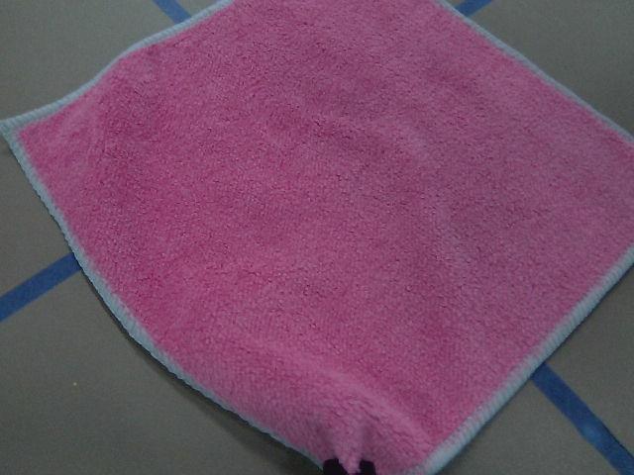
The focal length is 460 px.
- From where the camera sits, does the spot at (625, 415) lie nearer than the spot at (276, 33)? Return JSON.
- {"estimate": true}
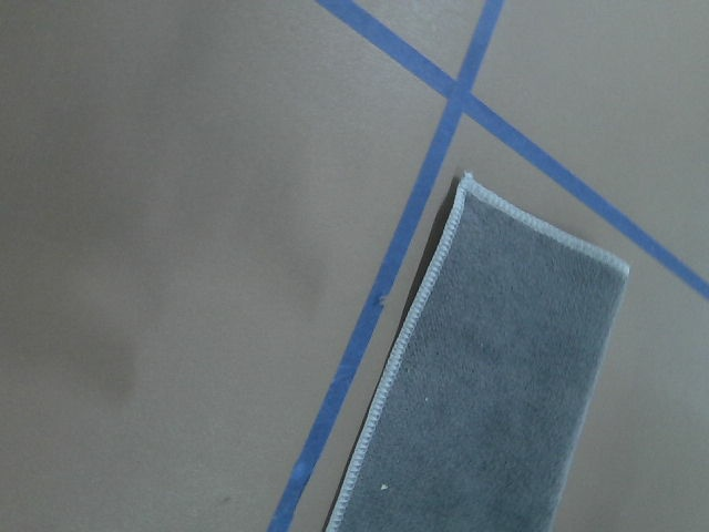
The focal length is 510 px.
- From where the camera sits, does the spot at (485, 318) lie nearer than the spot at (630, 162)? Return JSON.
- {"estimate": true}
